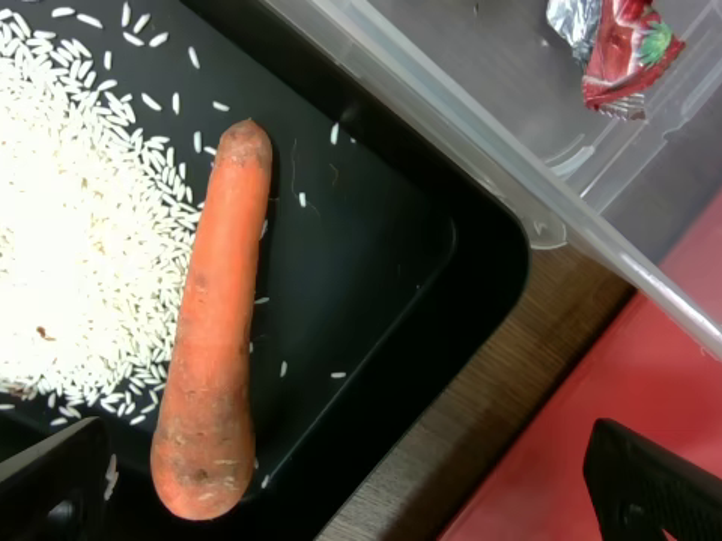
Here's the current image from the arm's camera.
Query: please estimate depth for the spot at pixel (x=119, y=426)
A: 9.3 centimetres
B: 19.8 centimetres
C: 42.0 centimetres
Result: B
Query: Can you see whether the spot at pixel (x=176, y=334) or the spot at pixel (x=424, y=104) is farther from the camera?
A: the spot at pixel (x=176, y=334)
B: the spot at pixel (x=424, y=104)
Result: A
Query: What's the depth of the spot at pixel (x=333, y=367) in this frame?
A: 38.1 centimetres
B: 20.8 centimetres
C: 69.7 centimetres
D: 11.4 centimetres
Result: B
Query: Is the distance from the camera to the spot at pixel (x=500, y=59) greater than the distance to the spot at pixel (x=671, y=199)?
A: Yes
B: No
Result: B
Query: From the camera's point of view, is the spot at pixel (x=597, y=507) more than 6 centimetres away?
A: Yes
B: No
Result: A
